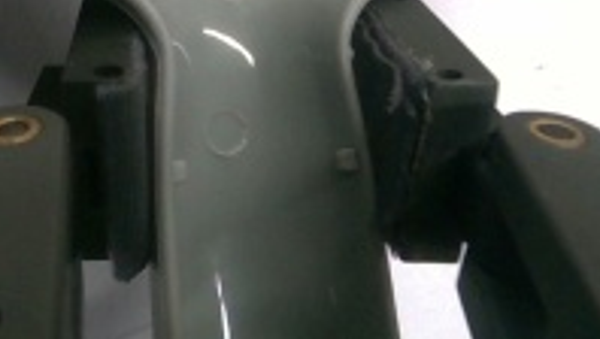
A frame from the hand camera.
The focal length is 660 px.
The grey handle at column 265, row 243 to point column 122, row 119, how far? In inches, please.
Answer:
1.0 inches
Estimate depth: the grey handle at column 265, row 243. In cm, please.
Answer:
9.1 centimetres
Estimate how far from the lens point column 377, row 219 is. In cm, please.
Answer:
9.5 centimetres
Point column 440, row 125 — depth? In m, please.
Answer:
0.085 metres
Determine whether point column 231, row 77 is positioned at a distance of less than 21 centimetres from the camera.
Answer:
yes
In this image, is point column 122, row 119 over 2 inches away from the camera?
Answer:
yes
